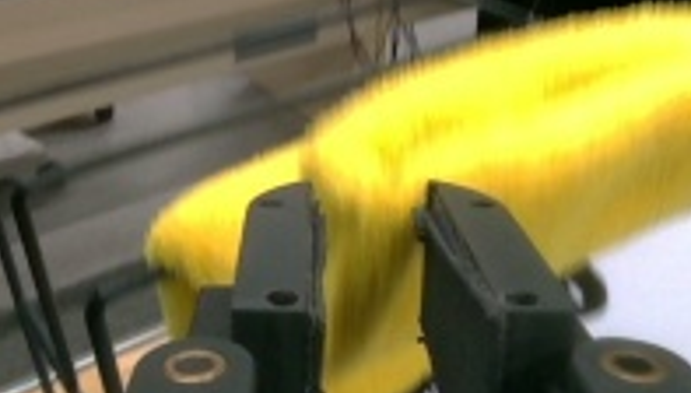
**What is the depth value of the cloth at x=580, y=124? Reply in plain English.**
Maybe 0.15 meters.

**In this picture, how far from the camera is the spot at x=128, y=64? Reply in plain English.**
The spot at x=128, y=64 sits about 1.45 meters away.

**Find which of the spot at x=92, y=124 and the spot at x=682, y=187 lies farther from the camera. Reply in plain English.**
The spot at x=92, y=124, I'd say.

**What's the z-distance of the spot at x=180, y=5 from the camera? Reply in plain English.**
About 1.46 meters from the camera.

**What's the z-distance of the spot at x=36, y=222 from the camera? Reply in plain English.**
Close to 1.66 meters.

